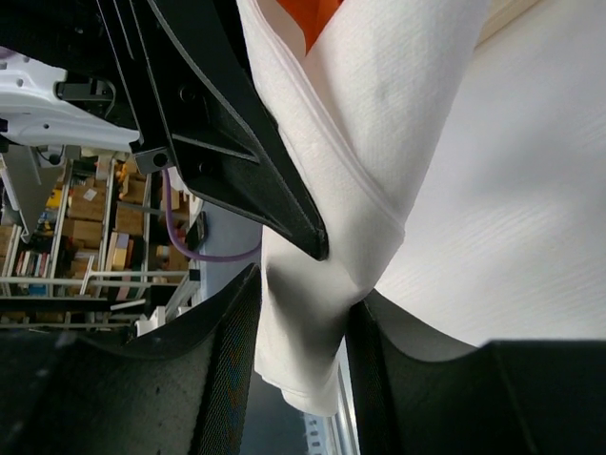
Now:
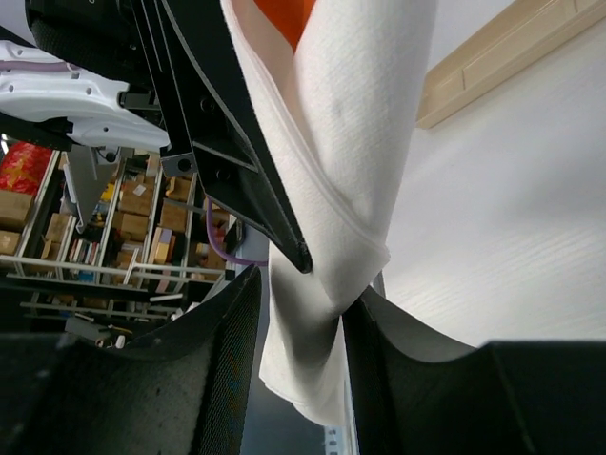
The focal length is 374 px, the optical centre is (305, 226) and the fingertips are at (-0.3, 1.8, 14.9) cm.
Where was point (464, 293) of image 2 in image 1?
[434, 270]
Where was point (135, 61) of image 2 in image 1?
[81, 46]
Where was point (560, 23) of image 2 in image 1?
[508, 1]
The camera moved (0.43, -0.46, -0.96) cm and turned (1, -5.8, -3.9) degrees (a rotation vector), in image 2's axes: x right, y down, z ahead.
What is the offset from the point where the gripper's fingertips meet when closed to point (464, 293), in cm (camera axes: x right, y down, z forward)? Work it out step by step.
Match in image 1: (434, 270)
Lens distortion: small, but the point shifts too little to triangulate reliably
Estimated depth ≈ 30.2 cm
Right of the camera = (x − centre x) × depth / focal length = (464 − 305) × 30.2 / 374 = 12.8 cm
Down from the camera = (y − centre y) × depth / focal length = (293 − 226) × 30.2 / 374 = 5.4 cm
Offset = (right, down, depth) − fingertips = (12.8, 5.4, 30.2) − (-0.3, 1.8, 14.9) = (13.1, 3.6, 15.3) cm
Between the fingers? no
